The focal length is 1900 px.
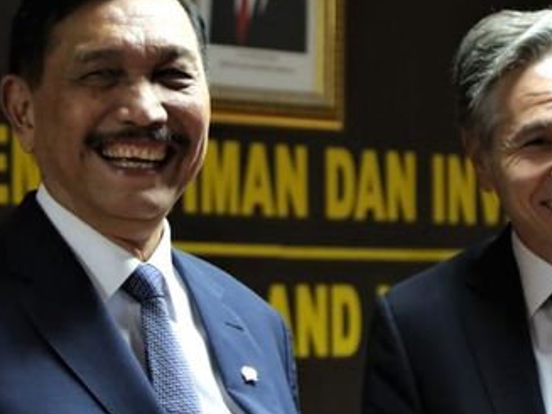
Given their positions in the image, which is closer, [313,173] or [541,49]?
[541,49]

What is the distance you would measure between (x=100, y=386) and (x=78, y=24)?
417 mm

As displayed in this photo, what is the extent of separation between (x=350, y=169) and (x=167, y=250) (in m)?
3.08

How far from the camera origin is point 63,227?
222 cm

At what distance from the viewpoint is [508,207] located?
2.56 metres

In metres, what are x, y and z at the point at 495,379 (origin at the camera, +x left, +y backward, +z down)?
(-0.29, -2.51, 0.23)

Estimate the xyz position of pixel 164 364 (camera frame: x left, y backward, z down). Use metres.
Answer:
(0.13, -2.17, 0.18)

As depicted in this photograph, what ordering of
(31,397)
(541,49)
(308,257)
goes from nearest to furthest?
1. (31,397)
2. (541,49)
3. (308,257)

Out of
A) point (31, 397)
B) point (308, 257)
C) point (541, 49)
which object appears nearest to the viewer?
point (31, 397)

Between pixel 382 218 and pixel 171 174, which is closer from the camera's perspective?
pixel 171 174

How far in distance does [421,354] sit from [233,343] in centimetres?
37

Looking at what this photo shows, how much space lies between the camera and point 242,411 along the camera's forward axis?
223 cm

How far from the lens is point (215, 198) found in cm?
503

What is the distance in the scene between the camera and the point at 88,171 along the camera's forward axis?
2.17 metres

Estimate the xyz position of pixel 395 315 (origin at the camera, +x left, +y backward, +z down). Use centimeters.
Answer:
(-16, -261, 15)

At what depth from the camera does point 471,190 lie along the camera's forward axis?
18.7ft

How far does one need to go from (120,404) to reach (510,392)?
63 cm

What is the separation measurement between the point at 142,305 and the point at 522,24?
0.68 m

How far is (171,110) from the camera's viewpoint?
2.18 metres

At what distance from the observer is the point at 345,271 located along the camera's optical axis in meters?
5.34

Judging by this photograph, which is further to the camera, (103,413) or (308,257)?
(308,257)

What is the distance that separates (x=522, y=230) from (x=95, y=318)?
0.68 meters

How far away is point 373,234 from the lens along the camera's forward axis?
5.43 metres
